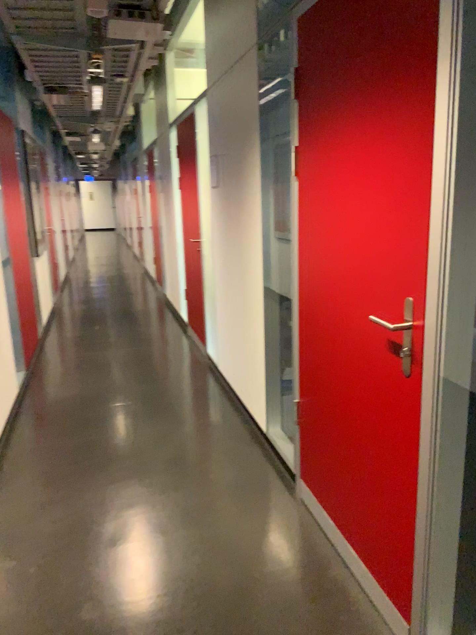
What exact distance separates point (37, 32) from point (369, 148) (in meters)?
2.05

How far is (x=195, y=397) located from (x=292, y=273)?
5.04ft

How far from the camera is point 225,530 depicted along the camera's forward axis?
231cm

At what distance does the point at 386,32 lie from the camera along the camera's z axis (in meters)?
1.47

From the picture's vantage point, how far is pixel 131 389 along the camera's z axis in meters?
4.02

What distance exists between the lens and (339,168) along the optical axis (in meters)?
1.83

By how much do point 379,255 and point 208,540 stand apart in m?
1.43

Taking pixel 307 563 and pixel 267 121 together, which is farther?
pixel 267 121

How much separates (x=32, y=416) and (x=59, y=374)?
2.66ft

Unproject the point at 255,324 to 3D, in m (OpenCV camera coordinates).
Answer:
(0.11, 0.08, 3.03)

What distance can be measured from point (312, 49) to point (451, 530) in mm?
1685

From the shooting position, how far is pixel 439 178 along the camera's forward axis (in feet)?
4.25

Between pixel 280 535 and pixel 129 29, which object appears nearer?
pixel 280 535

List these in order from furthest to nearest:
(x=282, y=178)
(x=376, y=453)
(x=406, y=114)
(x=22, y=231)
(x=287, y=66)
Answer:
1. (x=22, y=231)
2. (x=282, y=178)
3. (x=287, y=66)
4. (x=376, y=453)
5. (x=406, y=114)

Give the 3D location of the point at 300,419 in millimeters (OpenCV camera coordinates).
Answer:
(293, 505, 2449)

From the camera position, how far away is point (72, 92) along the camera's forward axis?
4.12m

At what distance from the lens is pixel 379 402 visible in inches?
66.8

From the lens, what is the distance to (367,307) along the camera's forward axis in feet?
5.71

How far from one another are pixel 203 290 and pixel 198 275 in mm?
242

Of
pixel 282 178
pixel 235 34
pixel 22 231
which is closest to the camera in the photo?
pixel 282 178

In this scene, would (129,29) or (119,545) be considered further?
(129,29)

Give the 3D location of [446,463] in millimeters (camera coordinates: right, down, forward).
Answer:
(571, 418, 1438)

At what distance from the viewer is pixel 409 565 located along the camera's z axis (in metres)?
1.61
